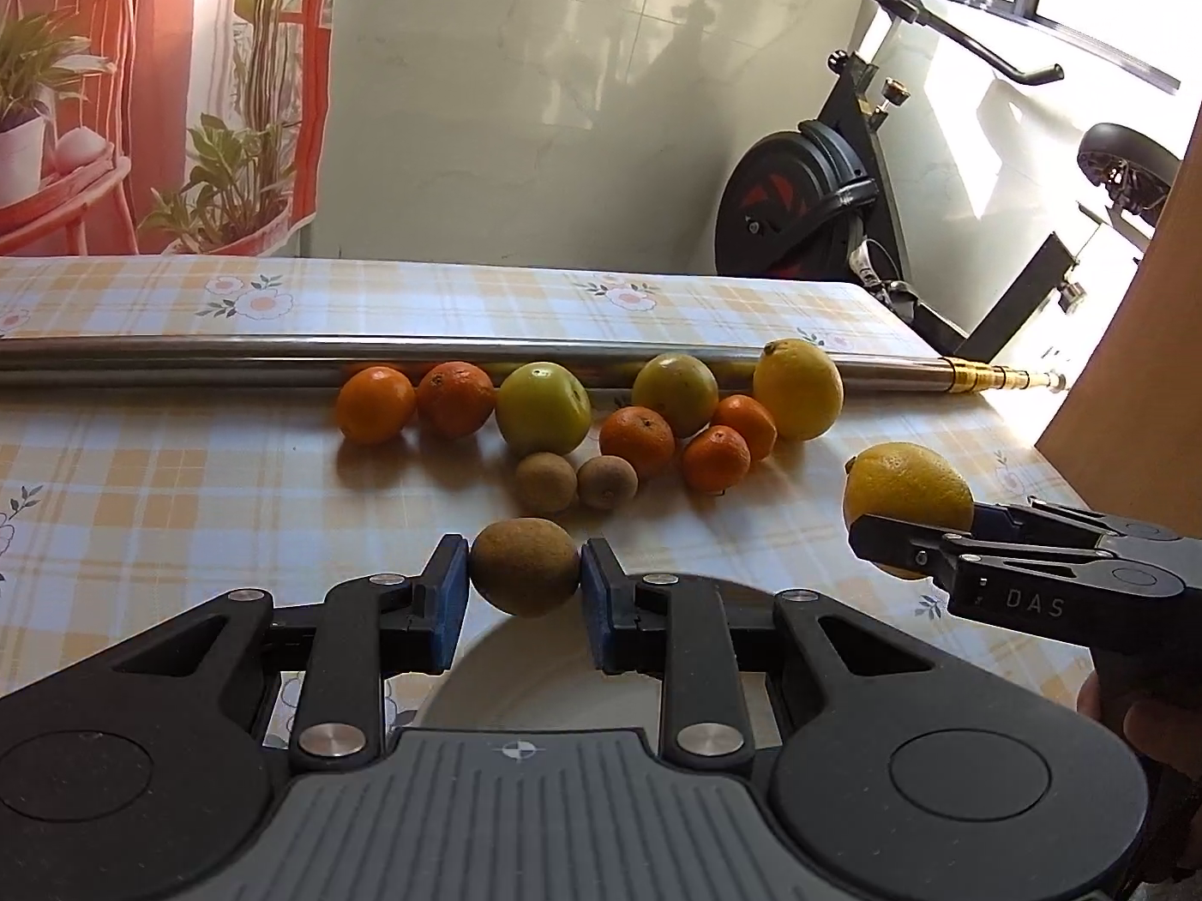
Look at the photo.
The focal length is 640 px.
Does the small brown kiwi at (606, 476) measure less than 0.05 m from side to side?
Yes.
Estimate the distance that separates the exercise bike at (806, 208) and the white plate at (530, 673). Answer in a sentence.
The real-world distance between the exercise bike at (806, 208) and the white plate at (530, 673) is approximately 1.218 m.
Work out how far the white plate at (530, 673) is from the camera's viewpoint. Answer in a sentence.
The white plate at (530, 673) is at a depth of 0.210 m.
